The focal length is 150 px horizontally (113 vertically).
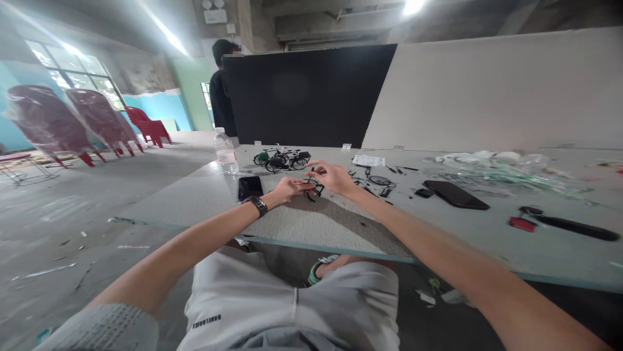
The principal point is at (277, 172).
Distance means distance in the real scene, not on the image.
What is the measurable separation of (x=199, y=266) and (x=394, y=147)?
3.827 feet

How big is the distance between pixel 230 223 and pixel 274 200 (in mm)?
119

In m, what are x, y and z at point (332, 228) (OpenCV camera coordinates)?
(0.118, 0.160, 0.327)

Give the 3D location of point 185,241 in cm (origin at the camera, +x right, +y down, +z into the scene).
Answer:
(-15.2, 14.9, 24.8)

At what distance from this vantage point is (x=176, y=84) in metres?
4.593

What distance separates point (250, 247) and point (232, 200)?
78.4 centimetres

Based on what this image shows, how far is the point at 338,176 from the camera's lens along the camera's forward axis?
13.50 inches

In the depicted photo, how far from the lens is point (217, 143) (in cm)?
51.5

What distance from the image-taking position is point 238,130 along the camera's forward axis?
998 millimetres

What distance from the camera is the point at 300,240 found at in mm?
300

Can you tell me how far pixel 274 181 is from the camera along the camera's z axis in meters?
0.537

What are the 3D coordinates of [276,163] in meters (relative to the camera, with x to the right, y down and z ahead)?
(-0.006, -0.045, 0.567)

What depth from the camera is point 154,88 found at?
4.811 m

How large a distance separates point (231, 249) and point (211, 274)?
0.431 ft

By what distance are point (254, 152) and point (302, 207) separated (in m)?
0.603

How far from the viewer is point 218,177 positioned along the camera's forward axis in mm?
571

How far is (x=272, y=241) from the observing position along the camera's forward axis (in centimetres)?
30.5

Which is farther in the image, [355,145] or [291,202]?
[355,145]

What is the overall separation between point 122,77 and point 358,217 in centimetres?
704.2
